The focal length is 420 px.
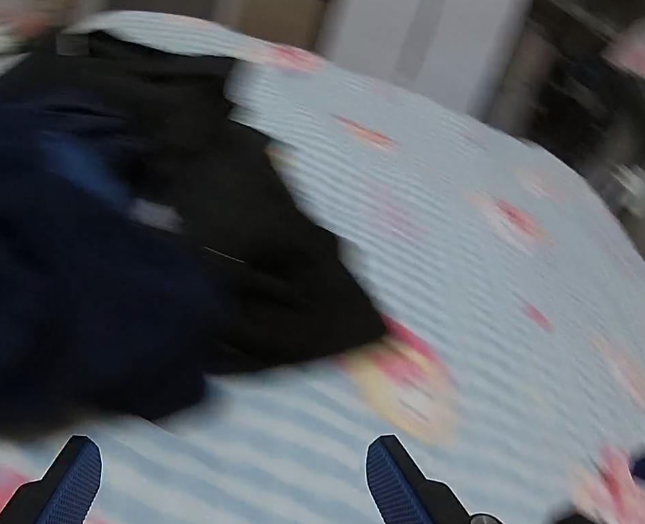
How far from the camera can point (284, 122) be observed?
0.676 metres

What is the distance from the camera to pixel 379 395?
32.6 cm

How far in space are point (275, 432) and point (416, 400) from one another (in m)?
0.135

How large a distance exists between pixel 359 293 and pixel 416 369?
3.39 inches

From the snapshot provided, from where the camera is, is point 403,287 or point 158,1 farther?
point 158,1

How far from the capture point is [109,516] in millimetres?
170

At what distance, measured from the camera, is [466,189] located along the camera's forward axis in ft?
2.523

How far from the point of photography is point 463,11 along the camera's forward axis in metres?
1.706

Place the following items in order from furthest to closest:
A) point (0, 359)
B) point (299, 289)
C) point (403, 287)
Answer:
point (403, 287), point (299, 289), point (0, 359)

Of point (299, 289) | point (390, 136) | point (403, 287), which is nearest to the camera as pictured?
point (299, 289)

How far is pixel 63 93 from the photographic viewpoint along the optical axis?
0.875 feet

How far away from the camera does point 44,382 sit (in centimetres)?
18.4

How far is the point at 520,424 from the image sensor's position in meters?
0.368

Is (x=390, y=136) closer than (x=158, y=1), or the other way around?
(x=390, y=136)

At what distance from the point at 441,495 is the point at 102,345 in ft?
0.632

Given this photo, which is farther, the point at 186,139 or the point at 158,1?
the point at 158,1

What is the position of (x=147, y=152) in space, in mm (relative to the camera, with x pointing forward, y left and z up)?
(295, 129, 88)

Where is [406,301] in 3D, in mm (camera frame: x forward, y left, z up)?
(436, -89, -40)

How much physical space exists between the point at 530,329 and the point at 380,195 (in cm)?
27.6

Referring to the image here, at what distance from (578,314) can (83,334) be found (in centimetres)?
69.0

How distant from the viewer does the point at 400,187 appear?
2.134 feet

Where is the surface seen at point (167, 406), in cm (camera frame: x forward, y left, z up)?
(24.0, 9.6, -9.0)

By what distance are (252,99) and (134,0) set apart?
7.829 feet
